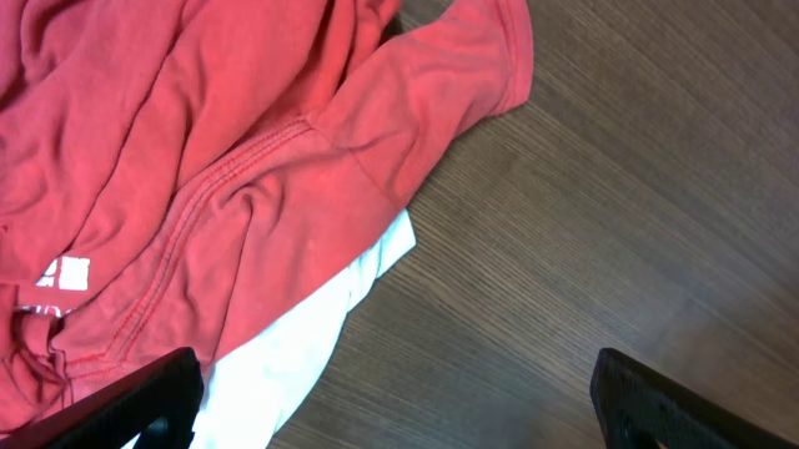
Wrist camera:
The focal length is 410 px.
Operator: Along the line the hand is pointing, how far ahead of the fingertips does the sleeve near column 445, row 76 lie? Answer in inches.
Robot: 5.6 inches
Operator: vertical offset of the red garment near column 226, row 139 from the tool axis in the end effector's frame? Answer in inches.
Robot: 1.1 inches up
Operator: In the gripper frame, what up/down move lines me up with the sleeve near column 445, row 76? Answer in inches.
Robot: 2.0 inches up
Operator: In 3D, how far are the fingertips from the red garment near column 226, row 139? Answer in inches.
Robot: 5.2 inches
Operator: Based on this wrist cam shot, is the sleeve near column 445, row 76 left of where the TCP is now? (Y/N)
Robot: N
